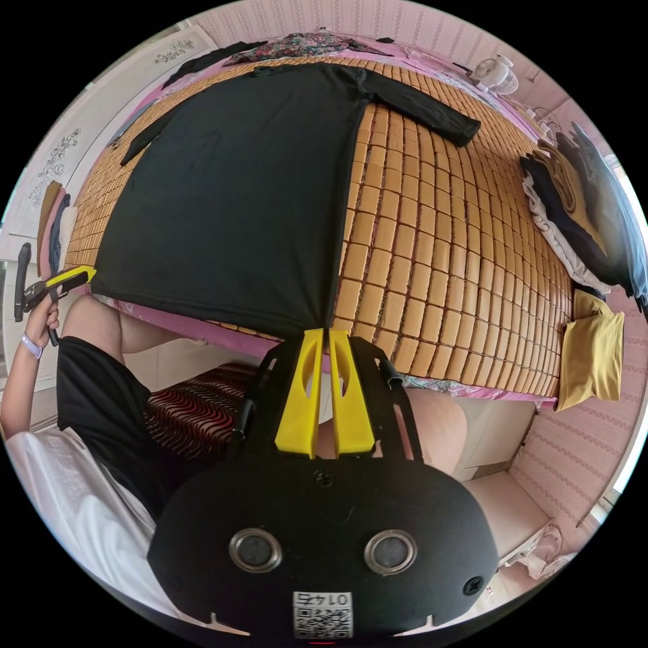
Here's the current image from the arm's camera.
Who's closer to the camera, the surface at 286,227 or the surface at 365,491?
the surface at 365,491

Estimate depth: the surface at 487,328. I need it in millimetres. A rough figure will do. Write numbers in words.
one hundred seventy millimetres

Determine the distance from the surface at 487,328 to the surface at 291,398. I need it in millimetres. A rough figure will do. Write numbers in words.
two hundred twenty-four millimetres

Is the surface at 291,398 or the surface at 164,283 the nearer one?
the surface at 291,398

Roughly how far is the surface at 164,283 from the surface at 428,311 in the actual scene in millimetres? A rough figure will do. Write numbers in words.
two hundred ninety-nine millimetres

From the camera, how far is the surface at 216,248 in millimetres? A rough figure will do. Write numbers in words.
one hundred seventy-three millimetres

